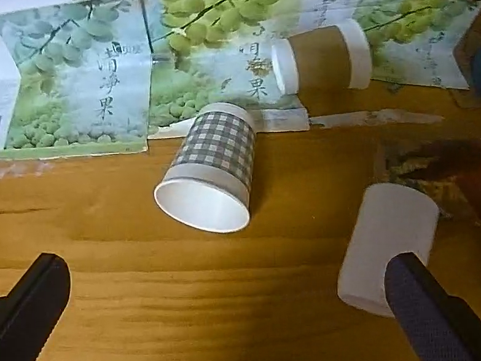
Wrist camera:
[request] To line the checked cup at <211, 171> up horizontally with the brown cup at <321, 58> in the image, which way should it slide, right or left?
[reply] right
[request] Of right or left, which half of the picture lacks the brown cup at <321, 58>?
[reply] left
